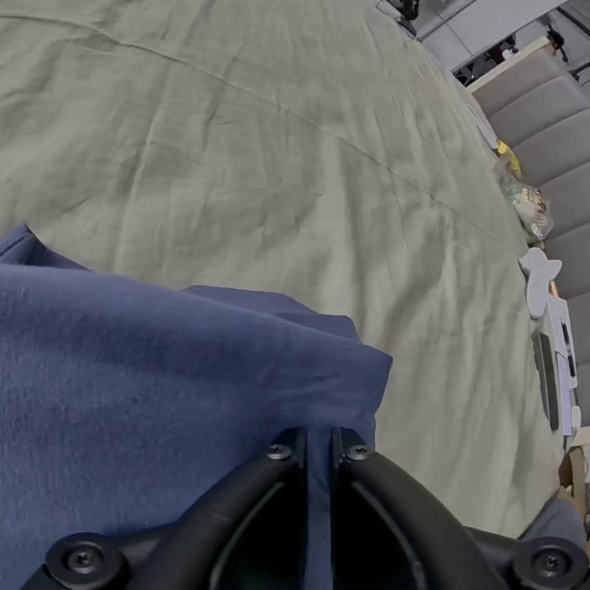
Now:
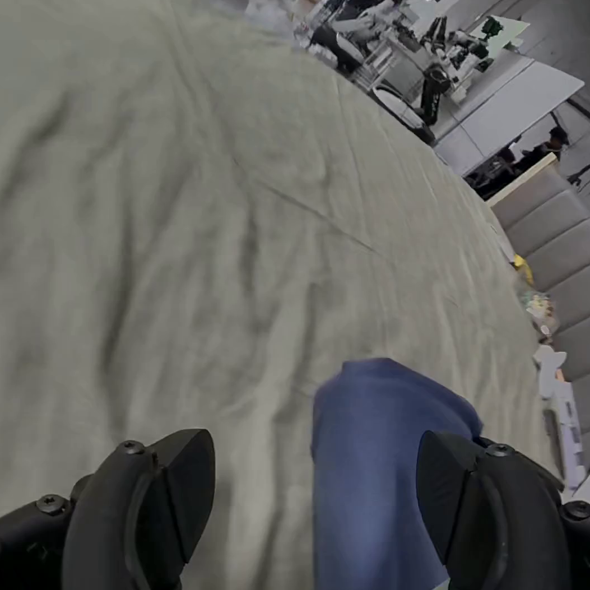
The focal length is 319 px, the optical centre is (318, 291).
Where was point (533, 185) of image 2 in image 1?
[523, 69]
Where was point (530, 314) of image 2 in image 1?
[517, 210]
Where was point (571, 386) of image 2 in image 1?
[567, 305]
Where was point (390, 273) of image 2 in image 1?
[209, 87]
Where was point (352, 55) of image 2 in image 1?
out of view
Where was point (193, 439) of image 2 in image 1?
on the gripper
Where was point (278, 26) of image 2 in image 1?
out of view
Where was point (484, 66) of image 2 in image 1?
out of view
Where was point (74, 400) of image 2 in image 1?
out of view
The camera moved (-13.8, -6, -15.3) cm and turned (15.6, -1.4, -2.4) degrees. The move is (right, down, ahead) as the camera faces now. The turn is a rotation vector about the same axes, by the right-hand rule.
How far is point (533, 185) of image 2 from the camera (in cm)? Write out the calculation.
Match in image 1: (523, 69)
Lens distortion: too large to triangulate
Depth ≈ 106.8 cm
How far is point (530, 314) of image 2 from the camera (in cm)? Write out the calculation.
Match in image 1: (517, 210)
Lens distortion: too large to triangulate
Depth ≈ 78.5 cm
